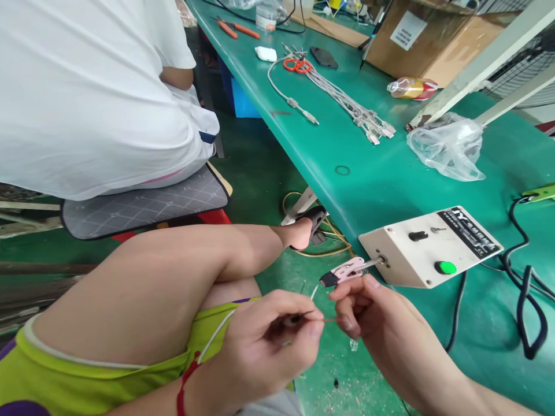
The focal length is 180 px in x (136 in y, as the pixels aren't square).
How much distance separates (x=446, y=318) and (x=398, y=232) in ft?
0.546

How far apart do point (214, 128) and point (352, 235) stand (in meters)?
0.525

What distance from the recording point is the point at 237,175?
4.372ft

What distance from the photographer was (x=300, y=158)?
0.325 meters

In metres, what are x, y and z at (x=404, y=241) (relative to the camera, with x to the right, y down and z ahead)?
(0.146, 0.051, 0.189)

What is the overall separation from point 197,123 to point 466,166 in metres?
0.659

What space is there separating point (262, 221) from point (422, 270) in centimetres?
100.0

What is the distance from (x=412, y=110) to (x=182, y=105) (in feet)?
2.324

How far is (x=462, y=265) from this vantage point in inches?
7.24

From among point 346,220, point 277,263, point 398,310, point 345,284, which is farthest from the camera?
point 277,263

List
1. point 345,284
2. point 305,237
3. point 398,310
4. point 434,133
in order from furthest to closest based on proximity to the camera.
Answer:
point 305,237
point 434,133
point 345,284
point 398,310

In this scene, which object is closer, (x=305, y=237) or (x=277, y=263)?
(x=305, y=237)

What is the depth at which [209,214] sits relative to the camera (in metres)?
0.802

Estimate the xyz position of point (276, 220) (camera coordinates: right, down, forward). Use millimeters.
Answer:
(-1, 102, 1121)

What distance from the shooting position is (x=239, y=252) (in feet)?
1.097

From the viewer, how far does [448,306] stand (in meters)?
0.213

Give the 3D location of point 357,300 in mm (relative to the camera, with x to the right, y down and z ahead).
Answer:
(92, 140, 196)

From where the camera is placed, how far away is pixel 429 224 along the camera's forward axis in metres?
0.208

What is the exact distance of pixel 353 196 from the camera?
293mm

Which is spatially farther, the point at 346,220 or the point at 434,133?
the point at 434,133

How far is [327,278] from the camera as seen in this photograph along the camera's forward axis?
18.9 centimetres

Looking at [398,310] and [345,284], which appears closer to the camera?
[398,310]

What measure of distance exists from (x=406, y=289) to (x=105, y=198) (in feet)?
2.298
